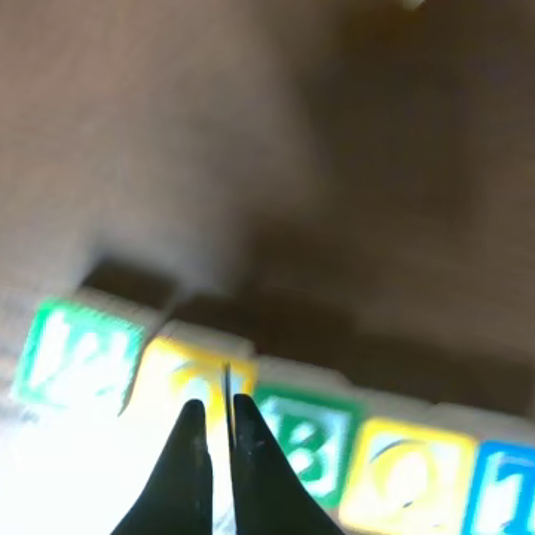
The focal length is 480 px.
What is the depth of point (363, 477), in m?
0.127
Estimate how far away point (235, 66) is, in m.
0.157
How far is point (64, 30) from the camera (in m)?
0.160
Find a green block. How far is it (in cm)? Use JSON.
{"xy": [85, 342], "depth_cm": 13.0}
